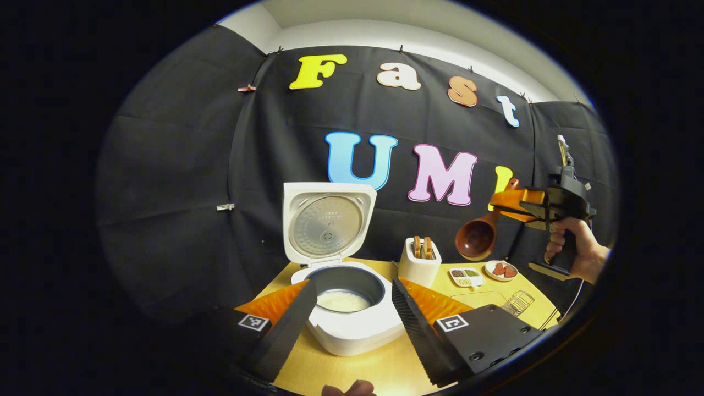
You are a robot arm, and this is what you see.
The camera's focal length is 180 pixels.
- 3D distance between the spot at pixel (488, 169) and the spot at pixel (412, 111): 22 inches
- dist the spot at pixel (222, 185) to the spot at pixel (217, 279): 23 inches
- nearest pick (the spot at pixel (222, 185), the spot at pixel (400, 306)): the spot at pixel (400, 306)
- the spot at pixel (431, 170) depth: 31 inches
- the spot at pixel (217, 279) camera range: 26 inches
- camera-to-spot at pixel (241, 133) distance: 29 inches
